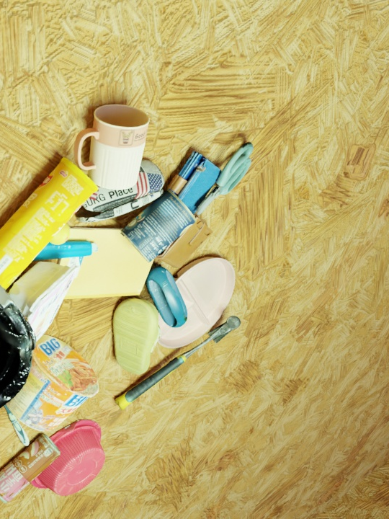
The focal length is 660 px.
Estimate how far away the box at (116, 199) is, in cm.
107.9
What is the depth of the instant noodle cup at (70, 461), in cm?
143.8
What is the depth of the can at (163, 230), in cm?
112.8
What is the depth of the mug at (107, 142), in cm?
99.8
